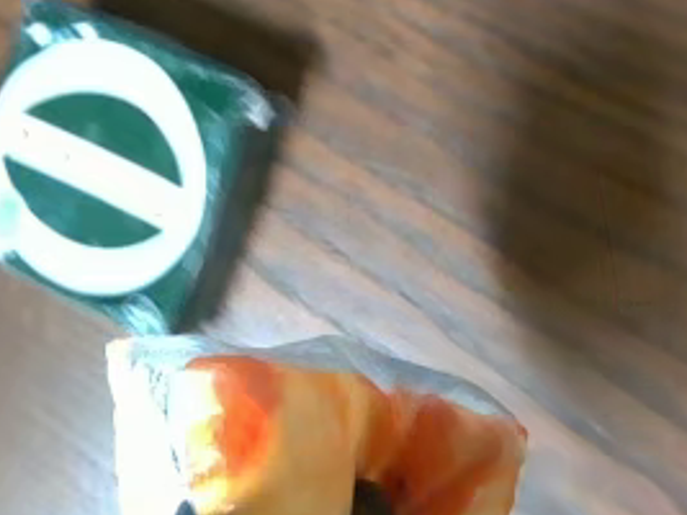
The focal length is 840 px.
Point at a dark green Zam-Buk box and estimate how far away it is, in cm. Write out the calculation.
Position in the image: (127, 119)
Endpoints: (73, 298), (157, 36)
Apparent size = √((157 - 73)² + (298 - 36)²) = 275 px
True size ≈ 6.2 cm
Depth = focal length · true size / apparent size = 840 · 6.2 / 275 = 18.9 cm
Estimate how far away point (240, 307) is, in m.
0.205
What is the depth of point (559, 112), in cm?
17.7
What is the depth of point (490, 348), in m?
0.186
